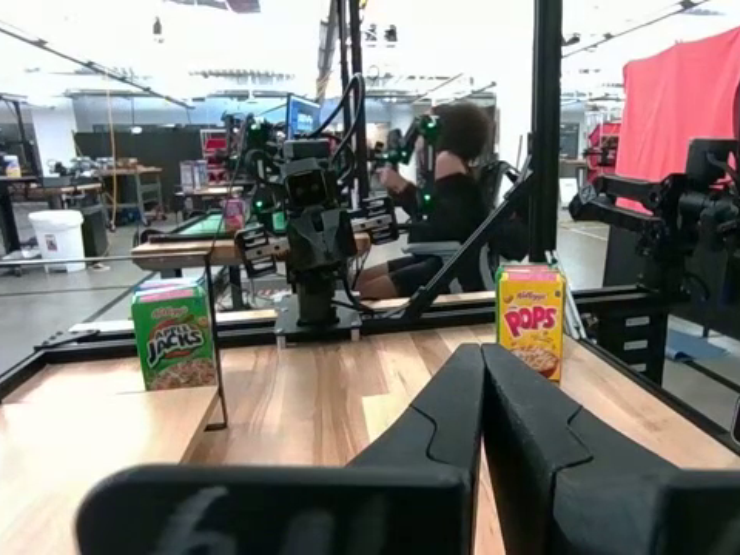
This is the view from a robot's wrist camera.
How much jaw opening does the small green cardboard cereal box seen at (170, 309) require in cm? 6.9 centimetres
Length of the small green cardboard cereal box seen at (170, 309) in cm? 10.1 centimetres
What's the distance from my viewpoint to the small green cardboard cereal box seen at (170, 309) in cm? 48.1 centimetres
